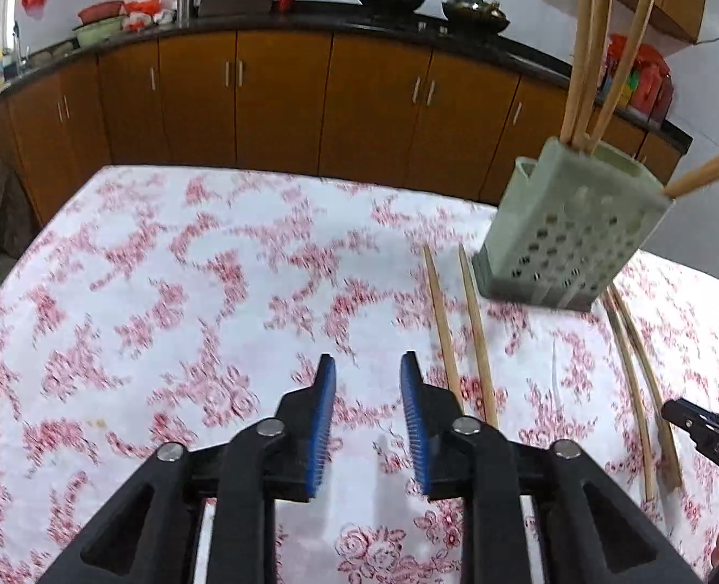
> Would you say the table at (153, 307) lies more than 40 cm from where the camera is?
Nope
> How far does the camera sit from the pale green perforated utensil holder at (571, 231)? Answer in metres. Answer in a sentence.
From the lens, the pale green perforated utensil holder at (571, 231) is about 0.203 m away.
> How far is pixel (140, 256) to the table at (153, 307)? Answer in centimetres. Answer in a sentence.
The Euclidean distance from pixel (140, 256) to the table at (153, 307) measures 6.0 cm.
